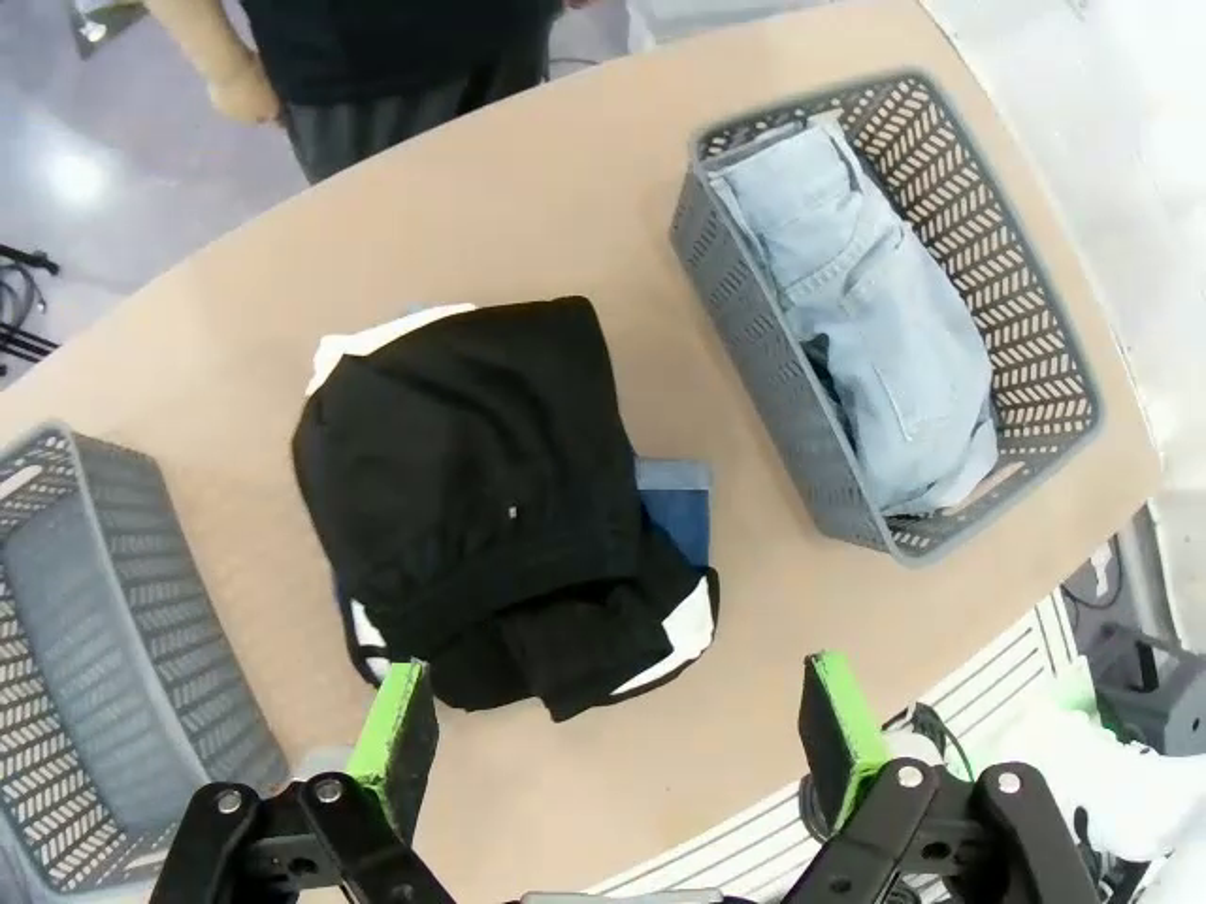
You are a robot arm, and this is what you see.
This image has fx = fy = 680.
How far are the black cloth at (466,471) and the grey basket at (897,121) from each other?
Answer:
Around 42.6 cm
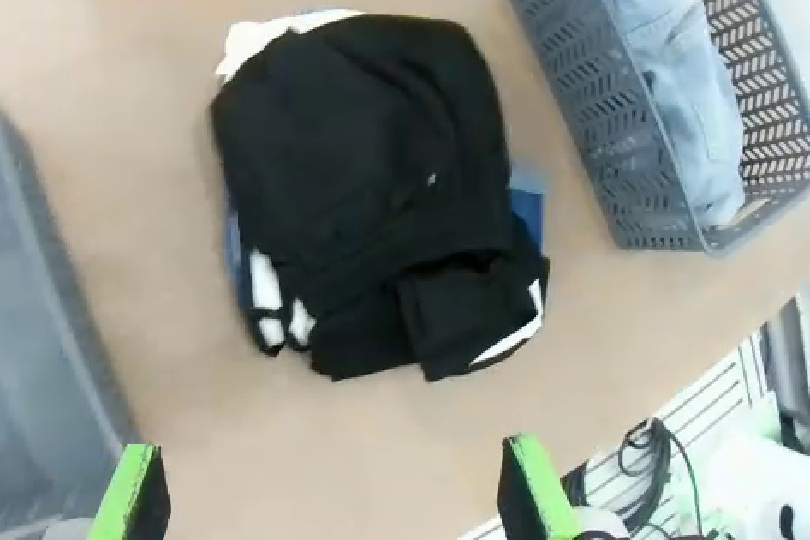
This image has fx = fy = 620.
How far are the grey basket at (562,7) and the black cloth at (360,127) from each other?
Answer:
Around 23.1 cm
